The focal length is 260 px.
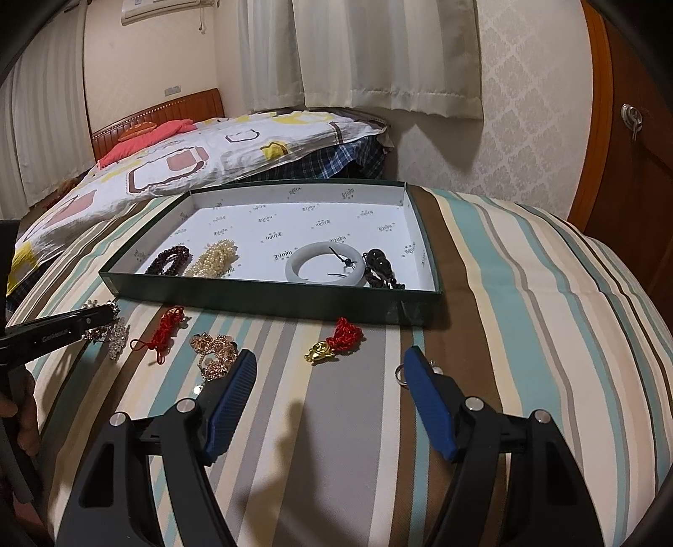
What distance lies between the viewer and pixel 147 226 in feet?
0.895

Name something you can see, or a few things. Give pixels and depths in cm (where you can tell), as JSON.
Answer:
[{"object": "pale jade bangle", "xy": [323, 265]}, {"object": "dark red bead bracelet", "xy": [168, 261]}, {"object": "rose-gold chain bracelet", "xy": [212, 351]}, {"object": "gold charm", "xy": [337, 341], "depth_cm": 16.4}, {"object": "shallow green cardboard tray", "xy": [270, 296], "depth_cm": 17.8}, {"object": "cream pearl strand", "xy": [215, 262]}]

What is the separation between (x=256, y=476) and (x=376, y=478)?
0.208 feet

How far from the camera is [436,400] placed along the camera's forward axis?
0.071m

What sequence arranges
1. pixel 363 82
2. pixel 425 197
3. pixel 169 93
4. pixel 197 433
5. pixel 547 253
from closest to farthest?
pixel 197 433
pixel 547 253
pixel 425 197
pixel 363 82
pixel 169 93

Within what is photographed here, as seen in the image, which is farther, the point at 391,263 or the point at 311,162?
the point at 311,162

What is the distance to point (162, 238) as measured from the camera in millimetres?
303

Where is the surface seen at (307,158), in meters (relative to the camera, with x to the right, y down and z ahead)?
(-0.067, -0.424, 0.762)

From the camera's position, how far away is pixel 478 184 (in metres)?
0.688

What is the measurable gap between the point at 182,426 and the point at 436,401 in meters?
0.079

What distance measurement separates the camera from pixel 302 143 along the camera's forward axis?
0.719m

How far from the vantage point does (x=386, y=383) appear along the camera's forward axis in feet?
0.488

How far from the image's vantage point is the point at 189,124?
1.599 meters

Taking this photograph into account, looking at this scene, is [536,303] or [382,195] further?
[382,195]

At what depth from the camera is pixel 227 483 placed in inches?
4.05

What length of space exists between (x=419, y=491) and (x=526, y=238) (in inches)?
12.80

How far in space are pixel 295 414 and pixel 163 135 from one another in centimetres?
226.6

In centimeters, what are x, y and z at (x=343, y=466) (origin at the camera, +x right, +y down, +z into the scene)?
(0.8, 9.3, 11.2)
